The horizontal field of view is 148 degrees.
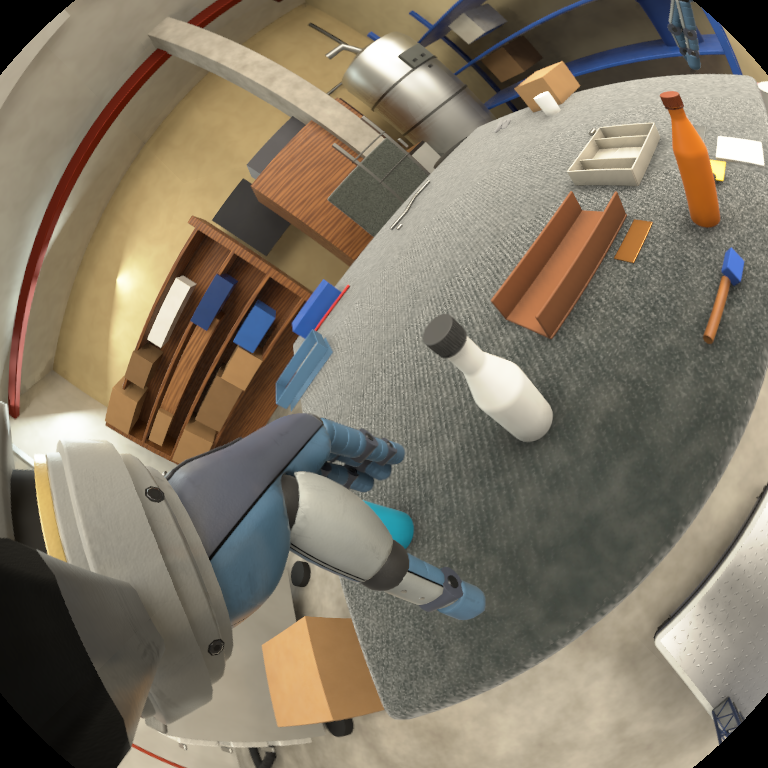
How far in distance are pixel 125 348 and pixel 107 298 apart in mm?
927

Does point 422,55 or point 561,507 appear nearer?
point 561,507

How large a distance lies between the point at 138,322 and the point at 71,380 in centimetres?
212.8

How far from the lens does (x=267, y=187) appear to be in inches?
84.88

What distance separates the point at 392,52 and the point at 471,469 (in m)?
3.641

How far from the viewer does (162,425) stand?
10.444 ft

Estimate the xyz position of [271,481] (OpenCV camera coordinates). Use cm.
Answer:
(-2.9, 2.5, 6.9)

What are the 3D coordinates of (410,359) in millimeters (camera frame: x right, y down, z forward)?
(62, -57, 690)

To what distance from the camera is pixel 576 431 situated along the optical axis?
32.0cm

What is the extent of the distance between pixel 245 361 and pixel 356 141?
2680 millimetres

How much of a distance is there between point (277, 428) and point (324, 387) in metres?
0.929

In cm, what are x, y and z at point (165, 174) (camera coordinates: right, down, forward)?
(-328.2, -314.7, 279.9)

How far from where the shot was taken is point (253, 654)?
1.049 metres

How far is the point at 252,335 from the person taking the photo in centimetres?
315.8

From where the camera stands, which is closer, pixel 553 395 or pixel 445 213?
pixel 553 395

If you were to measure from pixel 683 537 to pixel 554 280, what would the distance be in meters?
0.949

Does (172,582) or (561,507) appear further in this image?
(561,507)

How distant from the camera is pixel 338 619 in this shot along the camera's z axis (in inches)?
40.28

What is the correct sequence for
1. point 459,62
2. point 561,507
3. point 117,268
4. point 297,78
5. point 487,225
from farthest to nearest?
1. point 117,268
2. point 459,62
3. point 297,78
4. point 487,225
5. point 561,507

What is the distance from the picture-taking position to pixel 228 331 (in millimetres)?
3495

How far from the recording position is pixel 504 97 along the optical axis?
83.57 inches

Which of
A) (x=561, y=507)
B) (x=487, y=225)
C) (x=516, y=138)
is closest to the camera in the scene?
(x=561, y=507)

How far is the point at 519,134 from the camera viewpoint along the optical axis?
0.880 metres
